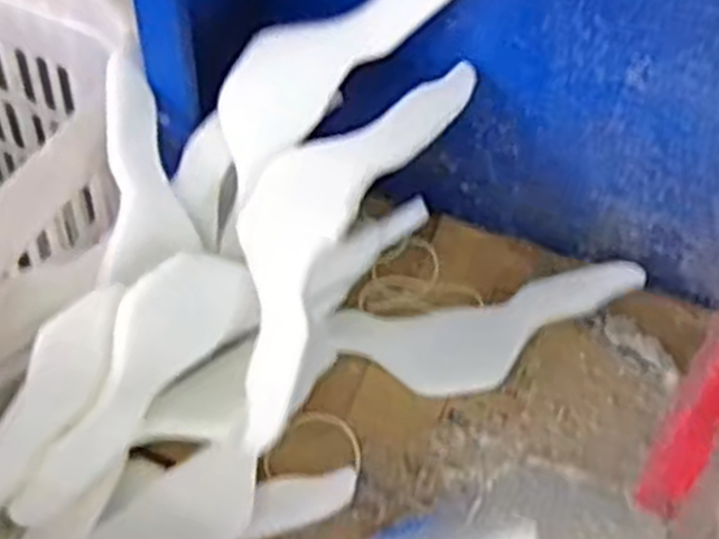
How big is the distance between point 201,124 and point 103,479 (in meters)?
0.209

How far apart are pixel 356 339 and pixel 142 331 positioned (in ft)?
0.485

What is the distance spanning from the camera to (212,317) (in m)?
0.548

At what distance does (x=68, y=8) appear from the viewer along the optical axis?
2.186 ft

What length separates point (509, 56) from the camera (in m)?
0.581

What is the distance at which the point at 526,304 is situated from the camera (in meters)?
0.638

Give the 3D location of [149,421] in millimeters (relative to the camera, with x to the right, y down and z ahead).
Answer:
(-116, 84, 540)

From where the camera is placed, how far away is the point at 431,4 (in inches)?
21.58

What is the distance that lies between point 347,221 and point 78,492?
207mm

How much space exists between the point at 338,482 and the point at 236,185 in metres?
0.183

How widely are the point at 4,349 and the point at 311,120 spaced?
22.7cm

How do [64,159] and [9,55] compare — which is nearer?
[64,159]

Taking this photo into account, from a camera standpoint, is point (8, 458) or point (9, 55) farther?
point (9, 55)

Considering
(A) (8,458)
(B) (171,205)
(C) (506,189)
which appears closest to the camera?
(A) (8,458)

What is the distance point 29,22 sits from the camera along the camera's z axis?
0.685 meters

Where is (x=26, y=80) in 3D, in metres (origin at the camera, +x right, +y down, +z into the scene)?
(-0.244, -0.139, 0.717)

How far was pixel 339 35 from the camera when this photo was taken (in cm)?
55.7

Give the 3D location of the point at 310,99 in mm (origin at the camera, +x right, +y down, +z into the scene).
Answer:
(-28, -99, 568)

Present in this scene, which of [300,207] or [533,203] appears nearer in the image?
[300,207]

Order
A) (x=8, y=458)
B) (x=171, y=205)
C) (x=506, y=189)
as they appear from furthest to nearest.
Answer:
(x=506, y=189)
(x=171, y=205)
(x=8, y=458)

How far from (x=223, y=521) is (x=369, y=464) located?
92 mm

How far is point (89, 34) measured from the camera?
2.152 ft

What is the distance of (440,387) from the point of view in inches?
23.97
